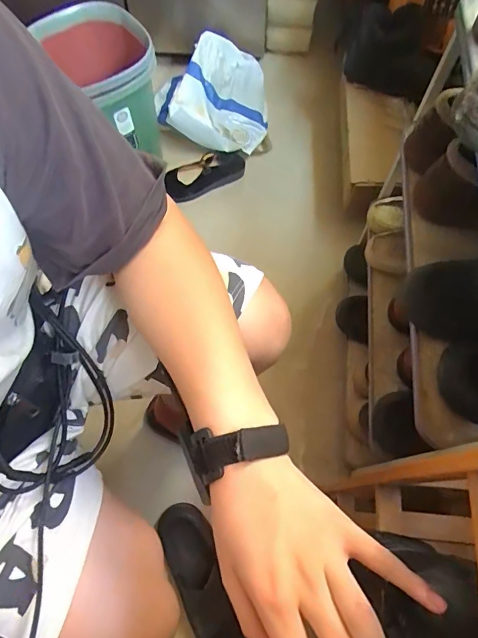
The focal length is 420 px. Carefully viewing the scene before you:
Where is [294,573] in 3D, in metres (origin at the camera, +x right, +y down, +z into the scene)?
(0.034, 0.152, 0.251)

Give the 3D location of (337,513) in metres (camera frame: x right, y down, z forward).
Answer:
(0.065, 0.129, 0.280)

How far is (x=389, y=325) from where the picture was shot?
70.3 cm

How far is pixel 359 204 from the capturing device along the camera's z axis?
1011 millimetres

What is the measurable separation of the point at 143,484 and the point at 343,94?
39.02 inches

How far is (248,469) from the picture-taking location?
282 millimetres

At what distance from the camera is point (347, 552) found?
0.26 m

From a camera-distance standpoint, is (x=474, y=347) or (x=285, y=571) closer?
(x=285, y=571)

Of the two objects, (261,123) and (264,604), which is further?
(261,123)

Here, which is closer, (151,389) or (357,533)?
(357,533)

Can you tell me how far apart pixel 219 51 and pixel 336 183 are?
443 millimetres

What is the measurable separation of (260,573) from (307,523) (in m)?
0.04

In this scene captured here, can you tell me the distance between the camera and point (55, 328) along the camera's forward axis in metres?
0.45

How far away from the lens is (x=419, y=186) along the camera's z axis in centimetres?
56.4

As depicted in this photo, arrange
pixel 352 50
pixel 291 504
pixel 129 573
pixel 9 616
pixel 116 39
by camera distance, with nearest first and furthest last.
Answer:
1. pixel 291 504
2. pixel 9 616
3. pixel 129 573
4. pixel 116 39
5. pixel 352 50

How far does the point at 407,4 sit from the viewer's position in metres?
0.91

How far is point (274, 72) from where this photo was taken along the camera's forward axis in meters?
1.16

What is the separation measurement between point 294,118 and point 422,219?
2.335 feet

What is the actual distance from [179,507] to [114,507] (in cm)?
28.4

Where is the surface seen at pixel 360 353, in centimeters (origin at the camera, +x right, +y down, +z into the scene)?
(24.7, 7.0, 85.2)

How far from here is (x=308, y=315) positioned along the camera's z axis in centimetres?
113.2

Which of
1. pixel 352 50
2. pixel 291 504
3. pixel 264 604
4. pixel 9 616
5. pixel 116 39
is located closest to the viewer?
pixel 264 604

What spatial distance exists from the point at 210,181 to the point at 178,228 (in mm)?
703
